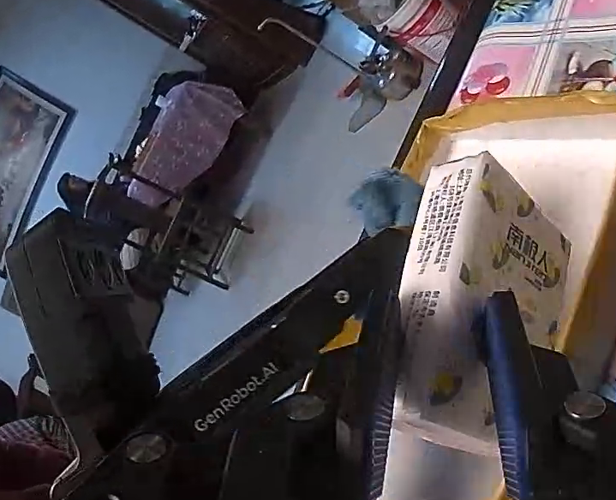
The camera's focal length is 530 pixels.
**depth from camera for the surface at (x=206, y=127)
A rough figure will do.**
around 146 inches

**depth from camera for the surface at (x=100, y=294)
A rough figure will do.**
around 8 inches

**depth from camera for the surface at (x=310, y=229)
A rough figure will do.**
around 99 inches

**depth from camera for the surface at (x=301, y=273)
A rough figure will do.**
around 96 inches

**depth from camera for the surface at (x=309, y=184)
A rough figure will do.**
around 108 inches

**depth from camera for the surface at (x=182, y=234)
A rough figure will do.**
around 152 inches

